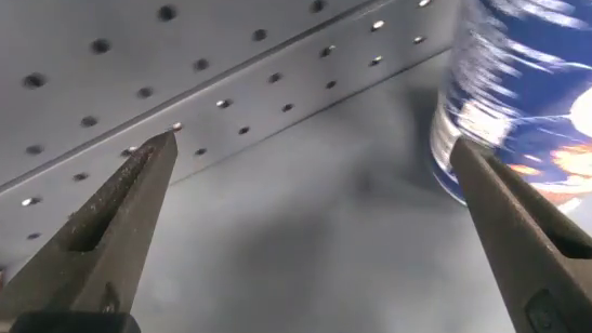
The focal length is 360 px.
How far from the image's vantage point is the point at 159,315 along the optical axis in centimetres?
16.4

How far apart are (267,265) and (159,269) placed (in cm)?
5.4

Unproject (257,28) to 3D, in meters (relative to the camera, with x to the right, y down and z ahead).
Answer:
(-0.014, -0.049, 0.126)

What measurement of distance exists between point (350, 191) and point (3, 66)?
0.139 metres

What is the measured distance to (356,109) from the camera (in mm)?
182

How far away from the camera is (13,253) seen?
0.175 meters

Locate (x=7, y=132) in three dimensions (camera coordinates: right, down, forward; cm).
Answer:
(-9.9, -1.2, 11.8)

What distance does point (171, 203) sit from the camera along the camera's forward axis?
180mm

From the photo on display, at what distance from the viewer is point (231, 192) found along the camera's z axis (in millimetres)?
177

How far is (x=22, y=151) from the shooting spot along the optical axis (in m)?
0.127

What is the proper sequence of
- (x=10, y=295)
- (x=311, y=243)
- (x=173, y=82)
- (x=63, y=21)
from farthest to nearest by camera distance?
(x=311, y=243), (x=173, y=82), (x=63, y=21), (x=10, y=295)

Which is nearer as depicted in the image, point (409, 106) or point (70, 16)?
point (70, 16)

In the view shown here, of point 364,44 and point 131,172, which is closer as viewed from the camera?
point 131,172

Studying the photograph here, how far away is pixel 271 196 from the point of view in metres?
0.174

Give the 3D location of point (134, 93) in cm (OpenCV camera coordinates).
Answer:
(-5.9, -2.7, 12.7)

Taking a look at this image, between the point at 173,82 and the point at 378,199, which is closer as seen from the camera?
the point at 173,82

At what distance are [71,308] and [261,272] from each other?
0.350ft

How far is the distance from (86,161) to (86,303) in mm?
94

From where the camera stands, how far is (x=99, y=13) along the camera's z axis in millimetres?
99

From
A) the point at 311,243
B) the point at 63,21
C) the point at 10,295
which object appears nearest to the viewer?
the point at 10,295

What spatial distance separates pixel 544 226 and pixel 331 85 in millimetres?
109

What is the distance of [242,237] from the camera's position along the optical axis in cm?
17.1

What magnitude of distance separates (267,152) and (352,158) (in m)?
0.042
